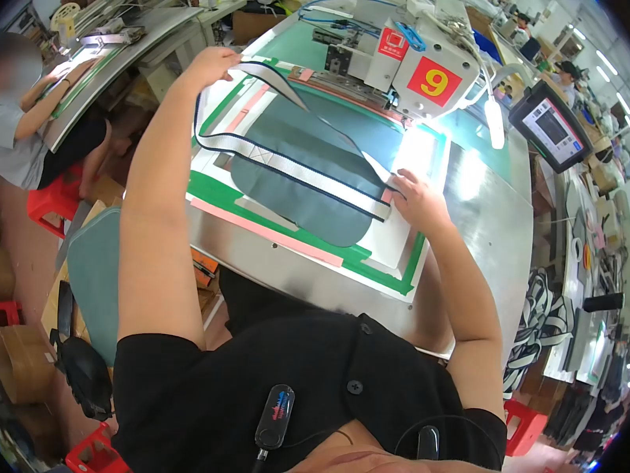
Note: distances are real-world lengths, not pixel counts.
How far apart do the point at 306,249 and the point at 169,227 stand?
0.22 meters

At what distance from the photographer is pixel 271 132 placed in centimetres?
42.9

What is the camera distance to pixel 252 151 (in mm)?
417

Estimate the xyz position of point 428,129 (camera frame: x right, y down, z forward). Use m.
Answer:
(0.266, -0.246, 0.482)

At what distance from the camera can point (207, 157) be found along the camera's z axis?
0.41 meters

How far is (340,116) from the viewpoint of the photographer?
47.1 centimetres

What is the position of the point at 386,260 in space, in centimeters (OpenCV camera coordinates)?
(12.4, 4.1, 40.9)

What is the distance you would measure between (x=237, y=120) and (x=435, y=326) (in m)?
0.57

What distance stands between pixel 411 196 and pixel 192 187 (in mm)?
382

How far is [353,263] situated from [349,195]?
118mm

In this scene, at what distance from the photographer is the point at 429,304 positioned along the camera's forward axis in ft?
1.38

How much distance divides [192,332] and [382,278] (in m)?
0.31

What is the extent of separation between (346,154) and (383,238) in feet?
0.56

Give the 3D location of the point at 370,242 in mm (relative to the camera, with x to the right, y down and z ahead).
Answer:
(95, 11, 413)

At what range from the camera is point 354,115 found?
0.47 meters

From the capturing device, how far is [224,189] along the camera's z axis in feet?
1.31

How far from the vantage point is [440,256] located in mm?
354

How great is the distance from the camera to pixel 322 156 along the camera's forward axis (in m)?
0.43
